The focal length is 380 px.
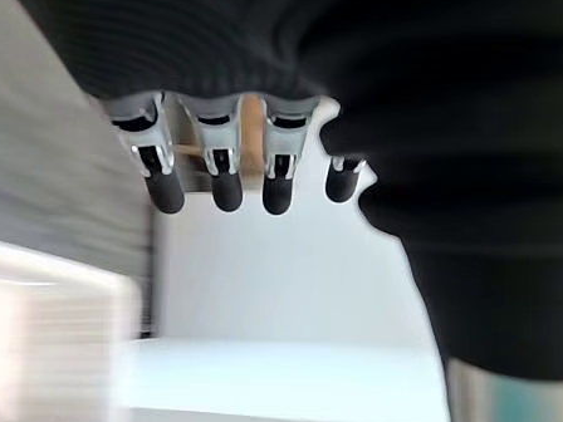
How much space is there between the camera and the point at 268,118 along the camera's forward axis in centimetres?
13.2

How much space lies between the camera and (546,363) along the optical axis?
6.5cm

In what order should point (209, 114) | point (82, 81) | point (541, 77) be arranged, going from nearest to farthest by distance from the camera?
point (541, 77), point (82, 81), point (209, 114)

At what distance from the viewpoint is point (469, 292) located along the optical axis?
6.8cm

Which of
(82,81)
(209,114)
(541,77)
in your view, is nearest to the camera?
(541,77)

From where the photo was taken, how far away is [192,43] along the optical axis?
2.86 inches

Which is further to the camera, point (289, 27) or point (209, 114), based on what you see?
point (209, 114)

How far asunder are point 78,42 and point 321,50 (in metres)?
0.05

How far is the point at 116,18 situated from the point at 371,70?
4.5 centimetres

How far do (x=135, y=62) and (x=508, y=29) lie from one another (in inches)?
2.52

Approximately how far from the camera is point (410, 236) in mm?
69

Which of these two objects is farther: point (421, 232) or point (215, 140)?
point (215, 140)

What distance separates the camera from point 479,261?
0.213 ft

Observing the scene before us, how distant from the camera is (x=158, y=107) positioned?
0.11 metres

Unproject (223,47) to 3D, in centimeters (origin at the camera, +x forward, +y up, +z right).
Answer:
(7.3, 3.0, -1.1)

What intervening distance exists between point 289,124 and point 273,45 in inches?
2.37

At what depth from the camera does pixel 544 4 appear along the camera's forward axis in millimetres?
48

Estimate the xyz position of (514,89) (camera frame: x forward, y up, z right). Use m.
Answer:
(0.053, 0.015, 0.030)

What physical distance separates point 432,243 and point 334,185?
11.5cm

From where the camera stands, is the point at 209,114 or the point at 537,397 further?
the point at 209,114

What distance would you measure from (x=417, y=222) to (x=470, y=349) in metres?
0.03

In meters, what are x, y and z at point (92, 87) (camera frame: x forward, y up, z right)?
(0.086, 0.027, -0.042)

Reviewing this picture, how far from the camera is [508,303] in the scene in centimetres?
6.4
